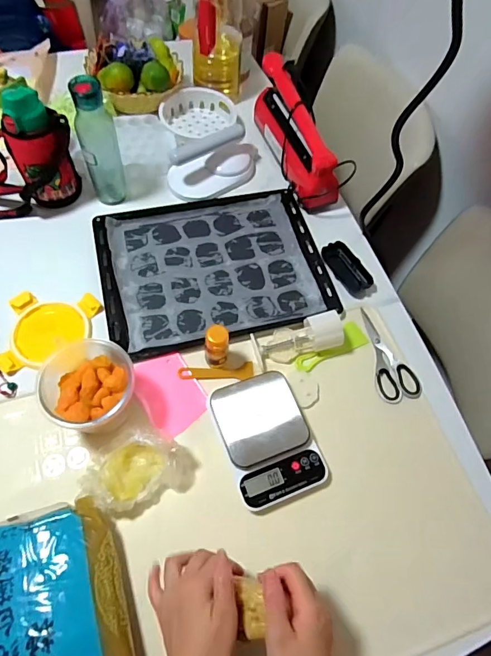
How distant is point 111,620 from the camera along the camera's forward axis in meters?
0.493

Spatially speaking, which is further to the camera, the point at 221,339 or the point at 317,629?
the point at 221,339

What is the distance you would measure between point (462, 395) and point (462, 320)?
0.157m

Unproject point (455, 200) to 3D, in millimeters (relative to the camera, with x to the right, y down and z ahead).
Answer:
(468, -284, 962)

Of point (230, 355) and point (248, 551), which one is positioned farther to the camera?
point (230, 355)

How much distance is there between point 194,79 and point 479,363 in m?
0.881

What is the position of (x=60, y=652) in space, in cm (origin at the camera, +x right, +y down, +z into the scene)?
(-19.9, 34.9, 46.5)

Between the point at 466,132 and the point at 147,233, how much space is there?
0.683 meters

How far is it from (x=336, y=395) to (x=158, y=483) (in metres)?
0.303

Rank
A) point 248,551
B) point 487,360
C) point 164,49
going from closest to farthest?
point 248,551 → point 487,360 → point 164,49

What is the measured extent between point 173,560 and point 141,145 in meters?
0.782

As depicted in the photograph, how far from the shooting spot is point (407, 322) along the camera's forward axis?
2.504 ft

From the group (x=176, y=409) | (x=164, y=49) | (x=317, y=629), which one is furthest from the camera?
(x=164, y=49)

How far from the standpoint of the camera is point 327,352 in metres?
0.717

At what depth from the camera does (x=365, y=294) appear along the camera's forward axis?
0.790 meters

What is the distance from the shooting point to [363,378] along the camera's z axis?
0.706m

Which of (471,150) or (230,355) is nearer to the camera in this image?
(230,355)

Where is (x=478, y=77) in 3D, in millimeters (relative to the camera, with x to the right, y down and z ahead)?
(452, -485, 836)

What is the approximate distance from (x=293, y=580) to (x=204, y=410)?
27.7 centimetres

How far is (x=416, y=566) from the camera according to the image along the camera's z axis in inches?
23.32

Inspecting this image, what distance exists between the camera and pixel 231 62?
37.48 inches

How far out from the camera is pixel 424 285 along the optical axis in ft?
3.195

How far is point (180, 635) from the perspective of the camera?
425 millimetres
